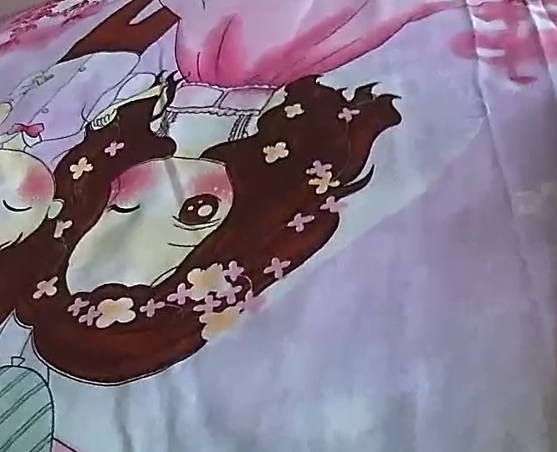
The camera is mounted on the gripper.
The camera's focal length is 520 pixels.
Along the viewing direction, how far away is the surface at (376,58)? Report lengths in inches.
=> 11.8 inches
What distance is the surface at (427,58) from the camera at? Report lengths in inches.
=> 11.6 inches
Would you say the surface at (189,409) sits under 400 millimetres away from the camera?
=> Yes
